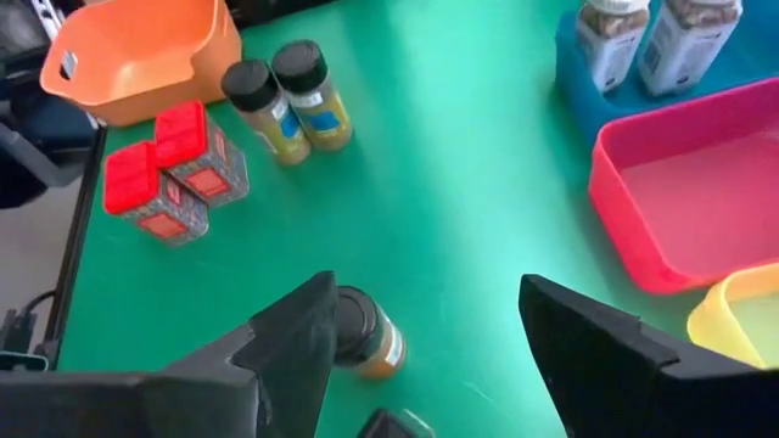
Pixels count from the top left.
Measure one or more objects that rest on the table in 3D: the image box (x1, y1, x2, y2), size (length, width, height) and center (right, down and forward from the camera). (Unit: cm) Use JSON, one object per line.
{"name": "spice jar with black lid", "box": [271, 40, 353, 151], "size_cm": [4.4, 4.1, 10.5], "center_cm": [-6.8, -10.9, 38.1]}

